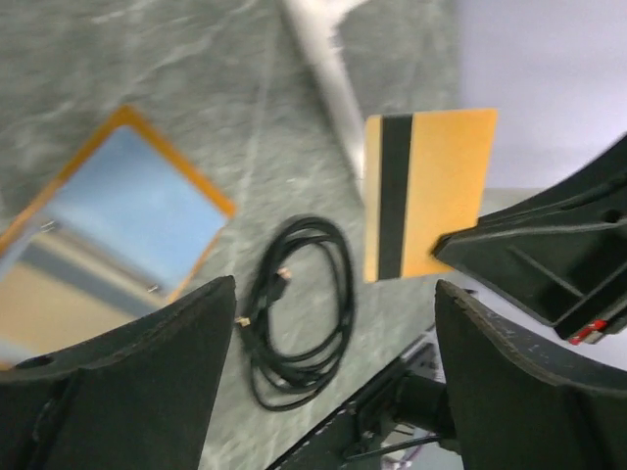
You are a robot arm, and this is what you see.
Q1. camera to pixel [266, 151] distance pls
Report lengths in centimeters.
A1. 35.7 cm

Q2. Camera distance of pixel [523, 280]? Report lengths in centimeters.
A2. 21.0 cm

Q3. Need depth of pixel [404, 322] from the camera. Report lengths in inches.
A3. 22.1 in

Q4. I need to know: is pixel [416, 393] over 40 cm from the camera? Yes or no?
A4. yes

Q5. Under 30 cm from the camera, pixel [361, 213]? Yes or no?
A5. no

